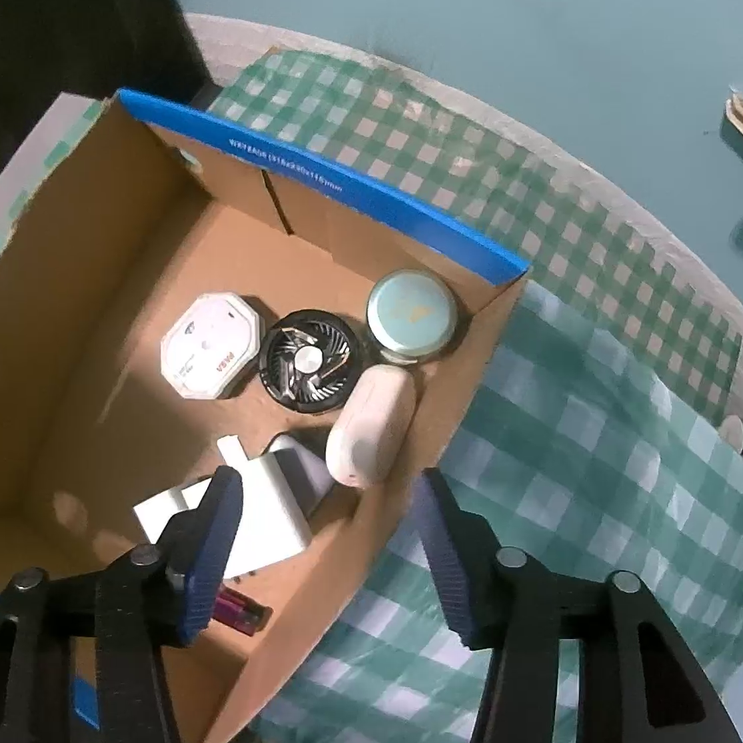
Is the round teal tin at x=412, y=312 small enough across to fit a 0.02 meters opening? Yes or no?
no
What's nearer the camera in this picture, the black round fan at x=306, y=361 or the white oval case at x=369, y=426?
the white oval case
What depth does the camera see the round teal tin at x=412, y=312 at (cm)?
~18.9 centimeters
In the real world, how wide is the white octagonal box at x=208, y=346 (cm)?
~7.0 centimeters
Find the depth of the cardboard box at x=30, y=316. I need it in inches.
~7.9 inches
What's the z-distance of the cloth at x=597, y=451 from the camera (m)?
~0.236 meters
